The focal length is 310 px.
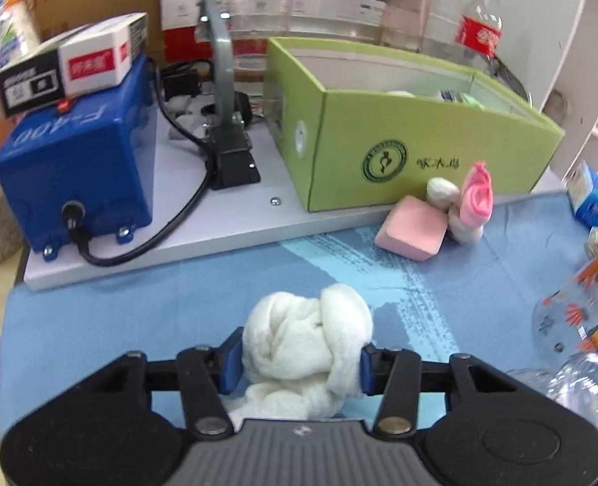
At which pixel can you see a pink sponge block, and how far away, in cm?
(412, 227), 20.5 cm

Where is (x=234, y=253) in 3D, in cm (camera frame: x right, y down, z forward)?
(-4.2, 0.7, 20.3)

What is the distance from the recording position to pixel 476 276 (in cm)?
21.4

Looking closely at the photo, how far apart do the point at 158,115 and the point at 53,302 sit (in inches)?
8.95

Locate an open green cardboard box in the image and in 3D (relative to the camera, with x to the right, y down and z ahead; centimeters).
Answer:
(378, 147), at (5.0, -6.1, 18.7)

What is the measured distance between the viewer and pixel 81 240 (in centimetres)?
16.4

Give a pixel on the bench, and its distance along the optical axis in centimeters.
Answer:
(441, 298), 19.7 centimeters

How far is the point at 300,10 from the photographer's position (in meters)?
0.330

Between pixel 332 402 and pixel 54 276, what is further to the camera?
pixel 54 276

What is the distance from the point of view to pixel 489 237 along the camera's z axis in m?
0.246

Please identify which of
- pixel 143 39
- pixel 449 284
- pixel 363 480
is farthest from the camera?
pixel 143 39

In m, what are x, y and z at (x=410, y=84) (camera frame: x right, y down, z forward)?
(0.128, -0.187, 0.315)

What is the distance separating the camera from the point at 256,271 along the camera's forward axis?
0.195m

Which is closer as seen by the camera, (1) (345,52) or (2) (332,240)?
(2) (332,240)

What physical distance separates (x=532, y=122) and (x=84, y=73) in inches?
13.66

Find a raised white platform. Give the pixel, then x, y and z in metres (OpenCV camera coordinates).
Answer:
[195,231], at (-0.067, -0.008, 0.193)

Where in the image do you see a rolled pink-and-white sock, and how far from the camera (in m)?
(468, 201), 0.191 m

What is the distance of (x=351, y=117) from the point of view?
0.165m

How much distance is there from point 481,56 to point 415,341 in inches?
15.74

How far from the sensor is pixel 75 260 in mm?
165

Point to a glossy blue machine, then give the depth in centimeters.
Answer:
[77,164], 14.0 centimeters

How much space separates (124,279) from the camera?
178 mm

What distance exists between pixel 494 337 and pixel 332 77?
10.92 inches
